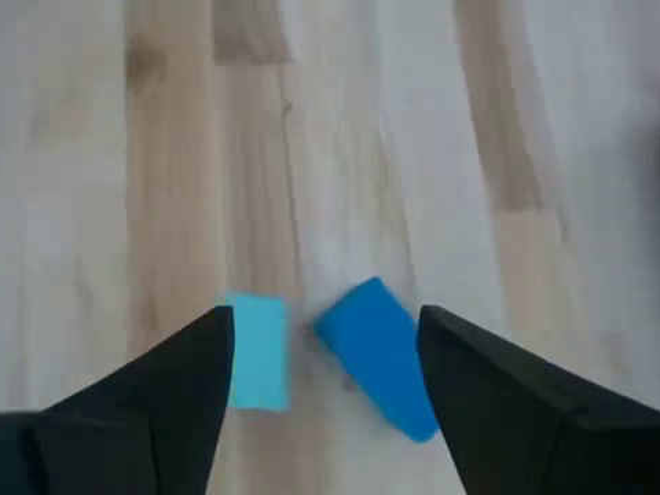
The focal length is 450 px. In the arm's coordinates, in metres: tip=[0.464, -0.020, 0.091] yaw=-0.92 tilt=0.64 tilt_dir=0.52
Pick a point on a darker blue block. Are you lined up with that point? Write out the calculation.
Darker blue block: at (381, 354)
Where the gripper would land if it went straight down: (287, 348)
Error right in the image ≈ 0.034 m
Error up in the image ≈ -0.003 m
Image right, in the arm's axes = (cos(yaw), sin(yaw)) = (cos(-0.92), sin(-0.92)) = (0.606, -0.796)
Image up, in the arm's axes = (-sin(yaw), cos(yaw)) = (0.796, 0.606)
Move = error right * image right + error up * image up = 0.034 * (0.606, -0.796) + (-0.003) * (0.796, 0.606) = (0.018, -0.029) m
New position = tip + move = (0.464, -0.020) + (0.018, -0.029) = (0.482, -0.049) m
Length of the move = sqrt(0.018^2 + (-0.029)^2) = 0.034 m
Lined up (within 0.02 m)? 0.034 >= 0.02, so no
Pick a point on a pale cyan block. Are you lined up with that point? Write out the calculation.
Pale cyan block: at (257, 352)
Where the gripper would land if it went straight down: (287, 348)
Error right in the image ≈ -0.015 m
Error up in the image ≈ -0.003 m
Image right, in the arm's axes = (cos(yaw), sin(yaw)) = (cos(-0.92), sin(-0.92)) = (0.606, -0.796)
Image up, in the arm's axes = (-sin(yaw), cos(yaw)) = (0.796, 0.606)
Move = error right * image right + error up * image up = -0.015 * (0.606, -0.796) + (-0.003) * (0.796, 0.606) = (-0.011, 0.010) m
New position = tip + move = (0.464, -0.020) + (-0.011, 0.010) = (0.453, -0.010) m
Length of the move = sqrt((-0.011)^2 + 0.010^2) = 0.015 m
Lined up (within 0.02 m)? 0.015 < 0.02, so yes
